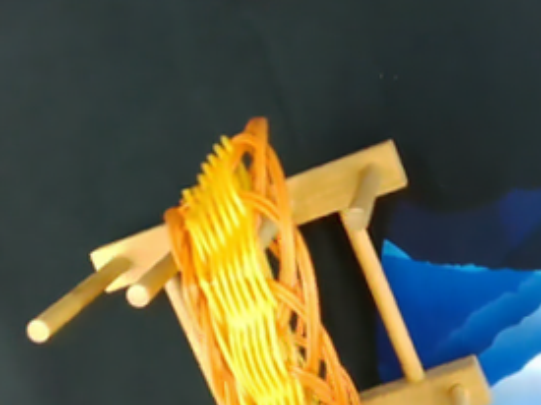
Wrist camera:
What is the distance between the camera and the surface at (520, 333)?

41.7 centimeters.

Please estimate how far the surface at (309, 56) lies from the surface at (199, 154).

7.1 centimeters.

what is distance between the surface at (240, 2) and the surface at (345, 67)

5.6 centimeters.

